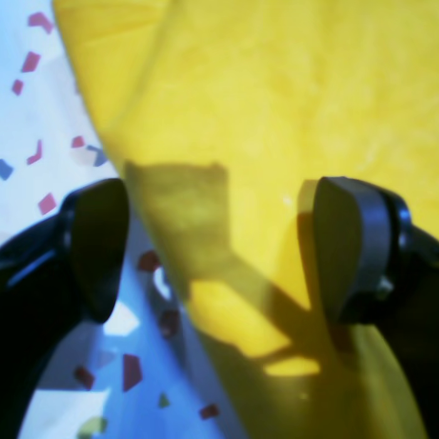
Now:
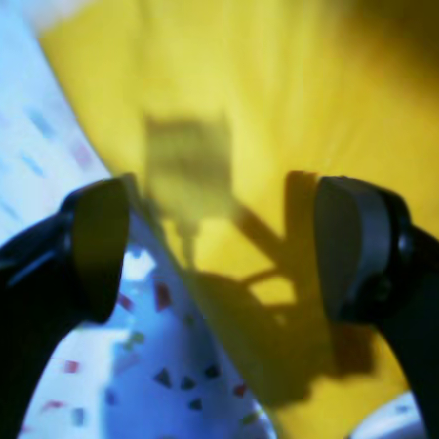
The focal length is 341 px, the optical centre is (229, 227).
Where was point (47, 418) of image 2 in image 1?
out of view
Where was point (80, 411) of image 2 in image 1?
out of view
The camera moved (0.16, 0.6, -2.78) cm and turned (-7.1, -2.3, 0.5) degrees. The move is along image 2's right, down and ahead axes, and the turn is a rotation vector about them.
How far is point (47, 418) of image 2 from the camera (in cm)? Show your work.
Same point in image 1: out of view, so can't triangulate
Depth ≈ 17.7 cm
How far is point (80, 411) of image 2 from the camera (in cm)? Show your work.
Same point in image 1: out of view, so can't triangulate
Depth ≈ 17.3 cm
